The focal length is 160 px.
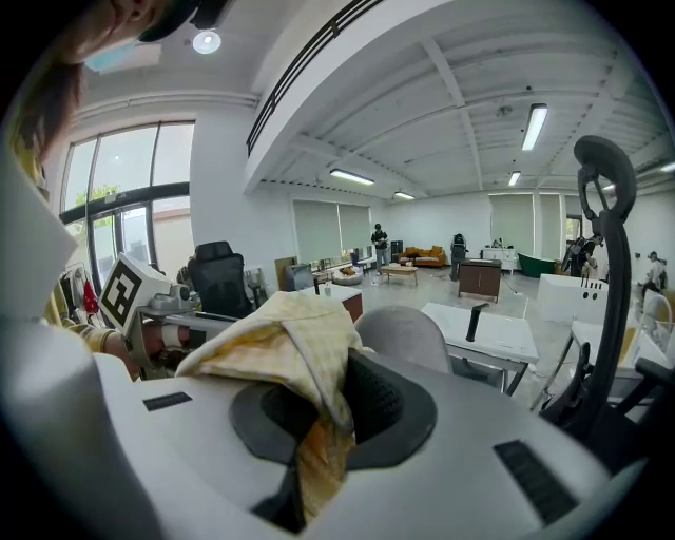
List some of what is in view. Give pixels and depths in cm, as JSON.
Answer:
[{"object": "grey chair", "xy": [406, 335], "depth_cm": 40.5}, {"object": "bunched clothing", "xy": [284, 331], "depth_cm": 8.4}]

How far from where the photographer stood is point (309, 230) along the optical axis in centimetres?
436.8

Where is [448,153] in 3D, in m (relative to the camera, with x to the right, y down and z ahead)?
(2.189, -2.338, 2.360)

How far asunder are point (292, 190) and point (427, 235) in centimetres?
461.9

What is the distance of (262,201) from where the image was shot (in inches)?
132.92

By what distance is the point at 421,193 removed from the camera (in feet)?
15.138

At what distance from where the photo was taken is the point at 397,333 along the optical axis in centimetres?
43.0

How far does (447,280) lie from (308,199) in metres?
4.411

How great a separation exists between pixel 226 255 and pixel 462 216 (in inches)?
232.79

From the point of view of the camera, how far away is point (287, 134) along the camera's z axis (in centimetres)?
151.3

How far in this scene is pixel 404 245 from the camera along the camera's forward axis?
19.219 ft

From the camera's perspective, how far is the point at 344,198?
5.012m

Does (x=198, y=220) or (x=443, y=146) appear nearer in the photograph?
(x=443, y=146)

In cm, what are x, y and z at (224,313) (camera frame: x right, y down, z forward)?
(-107.2, 40.1, 128.4)

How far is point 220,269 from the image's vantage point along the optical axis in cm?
132.6

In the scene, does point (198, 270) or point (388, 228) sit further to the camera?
point (388, 228)

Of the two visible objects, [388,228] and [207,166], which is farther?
[388,228]

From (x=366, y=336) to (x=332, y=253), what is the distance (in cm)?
459.8
